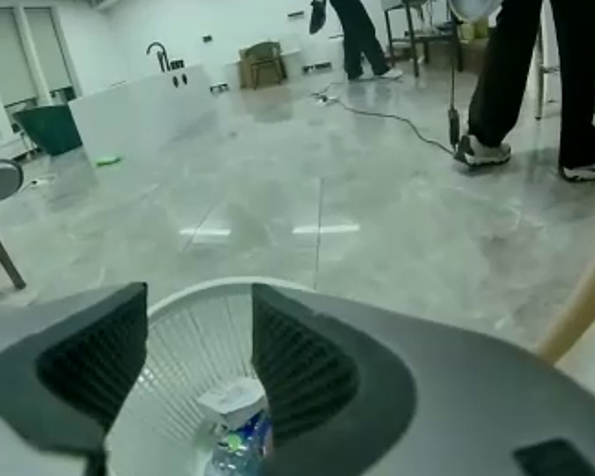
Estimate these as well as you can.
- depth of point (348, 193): 0.973 metres
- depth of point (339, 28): 3.931 metres
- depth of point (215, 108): 2.764 metres
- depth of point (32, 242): 0.862 metres
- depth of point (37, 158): 2.458 metres
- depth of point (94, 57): 3.532 metres
